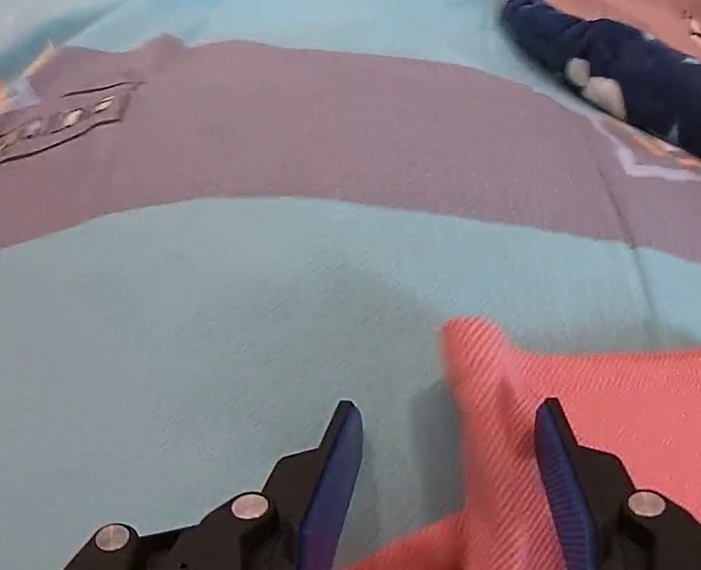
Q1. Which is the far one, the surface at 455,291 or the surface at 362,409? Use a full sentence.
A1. As for the surface at 455,291 and the surface at 362,409, the farther away is the surface at 455,291.

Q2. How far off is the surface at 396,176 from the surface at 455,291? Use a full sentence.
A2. The estimated distance from the surface at 396,176 to the surface at 455,291 is 5.7cm.

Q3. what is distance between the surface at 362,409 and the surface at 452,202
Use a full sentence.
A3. The actual distance between the surface at 362,409 and the surface at 452,202 is close to 9.0cm.

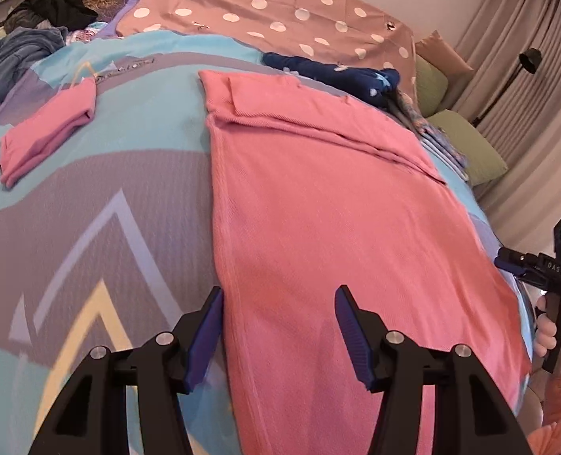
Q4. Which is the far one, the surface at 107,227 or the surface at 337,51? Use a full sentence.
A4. As for the surface at 107,227 and the surface at 337,51, the farther away is the surface at 337,51.

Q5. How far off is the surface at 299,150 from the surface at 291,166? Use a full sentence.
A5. The estimated distance from the surface at 299,150 to the surface at 291,166 is 3.3cm.

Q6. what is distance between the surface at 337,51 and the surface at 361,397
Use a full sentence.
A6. The actual distance between the surface at 337,51 and the surface at 361,397 is close to 114.2cm.

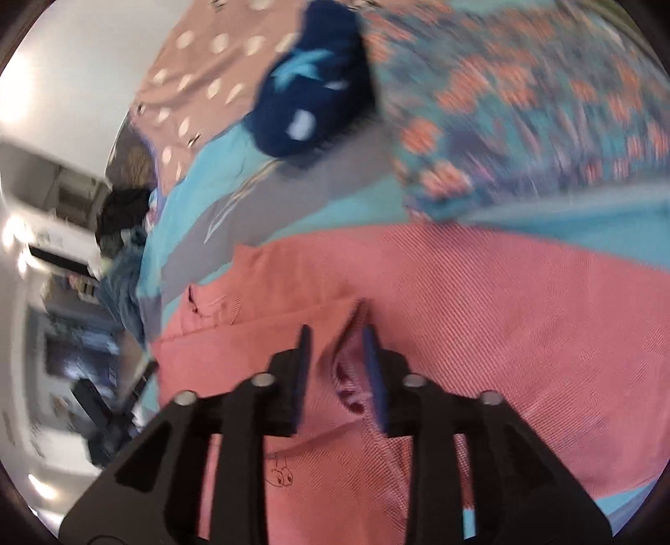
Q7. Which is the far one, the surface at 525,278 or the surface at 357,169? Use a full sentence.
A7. As for the surface at 525,278 and the surface at 357,169, the farther away is the surface at 357,169.

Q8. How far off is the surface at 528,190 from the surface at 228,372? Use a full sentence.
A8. The estimated distance from the surface at 528,190 to the surface at 228,372 is 25.5cm.

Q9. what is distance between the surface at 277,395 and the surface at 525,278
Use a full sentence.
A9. The actual distance between the surface at 277,395 and the surface at 525,278 is close to 11.1cm.

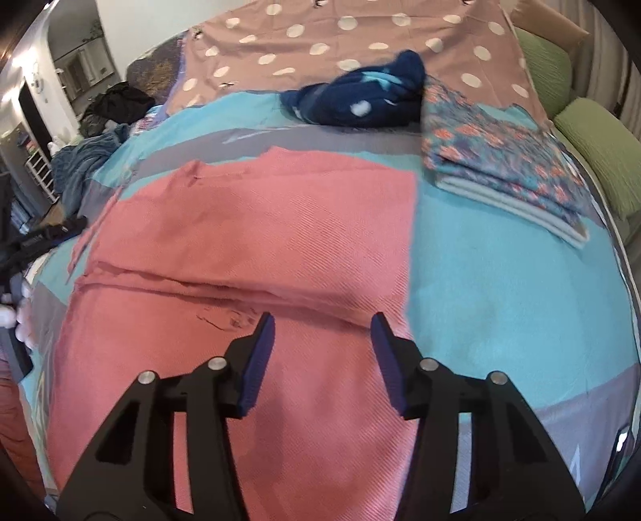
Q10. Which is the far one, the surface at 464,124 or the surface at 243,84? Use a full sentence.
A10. As for the surface at 464,124 and the surface at 243,84, the farther away is the surface at 243,84.

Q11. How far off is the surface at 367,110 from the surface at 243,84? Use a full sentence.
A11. The estimated distance from the surface at 367,110 to the surface at 243,84 is 57.3cm.

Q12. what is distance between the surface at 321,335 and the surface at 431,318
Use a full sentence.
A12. The actual distance between the surface at 321,335 and the surface at 431,318 is close to 7.1cm.

